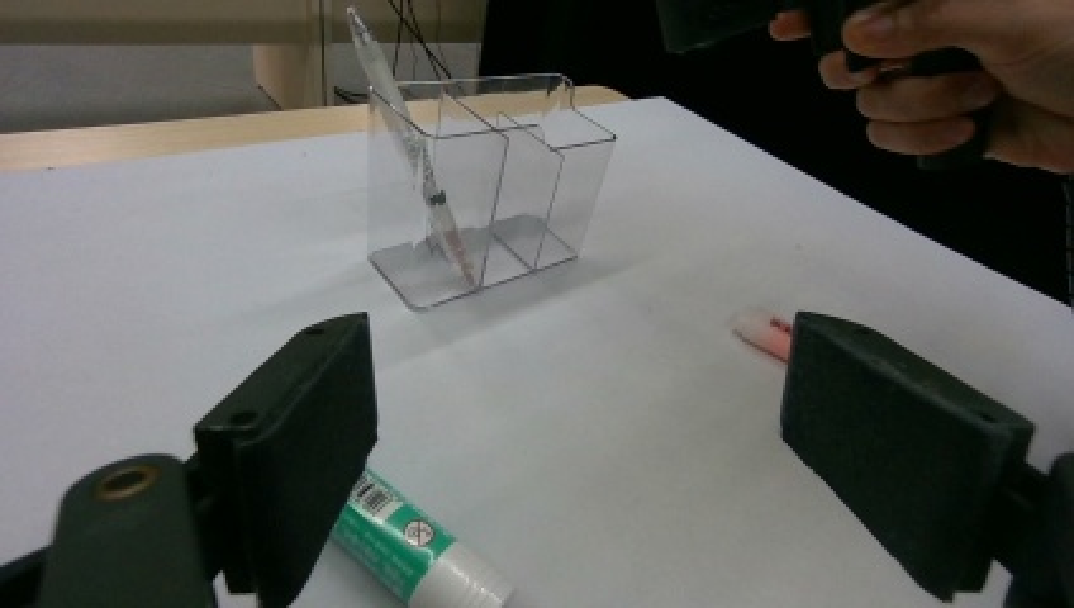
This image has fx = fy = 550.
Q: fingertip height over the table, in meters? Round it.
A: Approximately 0.13 metres
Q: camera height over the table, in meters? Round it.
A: Approximately 0.20 metres
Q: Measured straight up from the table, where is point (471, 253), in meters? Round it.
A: Approximately 0.03 metres
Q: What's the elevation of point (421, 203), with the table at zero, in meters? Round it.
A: Approximately 0.07 metres
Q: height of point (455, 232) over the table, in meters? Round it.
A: Approximately 0.05 metres
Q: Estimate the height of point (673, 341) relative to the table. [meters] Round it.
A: Approximately 0.00 metres
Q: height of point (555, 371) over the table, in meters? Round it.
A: Approximately 0.00 metres
